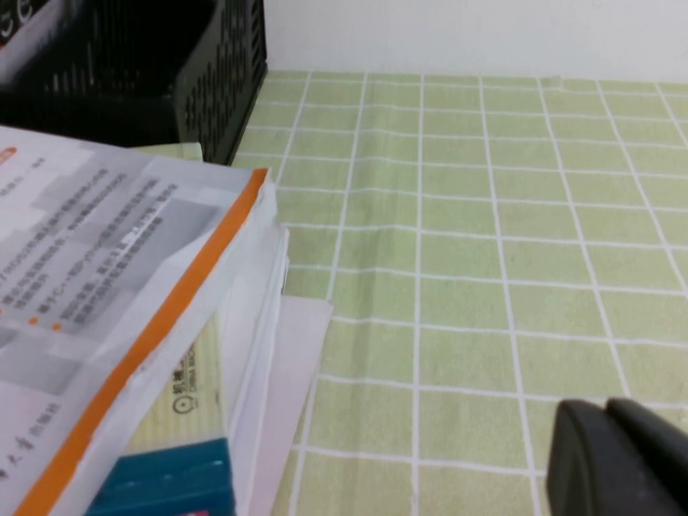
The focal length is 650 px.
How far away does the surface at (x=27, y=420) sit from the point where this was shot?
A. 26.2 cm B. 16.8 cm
B. 16.8 cm

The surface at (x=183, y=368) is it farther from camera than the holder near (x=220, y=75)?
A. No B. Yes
A. No

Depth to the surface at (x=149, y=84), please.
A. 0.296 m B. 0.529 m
B. 0.529 m

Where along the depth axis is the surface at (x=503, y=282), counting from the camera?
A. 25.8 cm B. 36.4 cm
B. 36.4 cm

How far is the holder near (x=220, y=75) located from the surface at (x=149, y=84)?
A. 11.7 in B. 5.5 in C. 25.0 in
B. 5.5 in

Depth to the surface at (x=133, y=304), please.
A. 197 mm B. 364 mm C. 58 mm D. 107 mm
A. 197 mm

